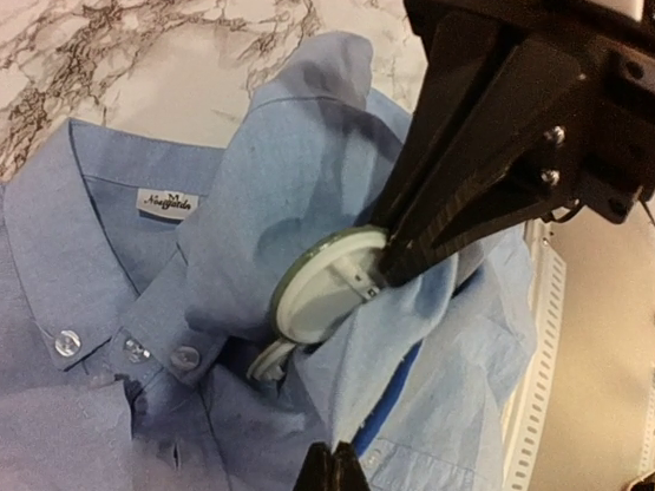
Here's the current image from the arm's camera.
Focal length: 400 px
Operator: If the camera were level and pointing due north, would the shirt near <85, 341> be toward the west or east?
Robot: West.
Operator: To push the shirt near <85, 341> off the nearer of the photo's left and right edges, which side of it do I poke, right or left?
Robot: Right.
